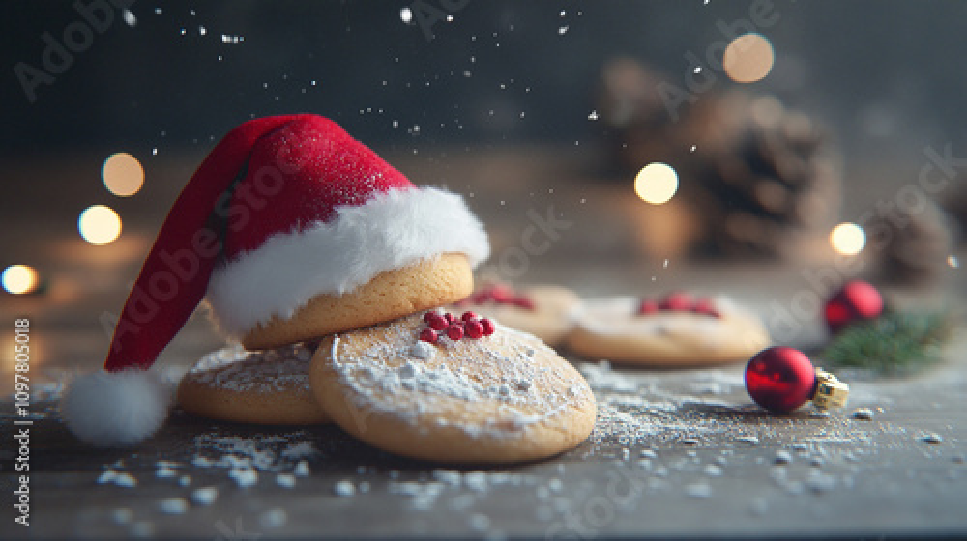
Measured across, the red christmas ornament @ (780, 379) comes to 1.9 centimeters.
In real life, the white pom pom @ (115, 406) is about 2.6 centimeters long.
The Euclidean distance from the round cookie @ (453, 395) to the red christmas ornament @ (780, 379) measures 9.0 centimeters.
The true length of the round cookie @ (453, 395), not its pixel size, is 6.7 centimeters.
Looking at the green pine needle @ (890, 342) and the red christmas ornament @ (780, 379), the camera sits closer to the red christmas ornament.
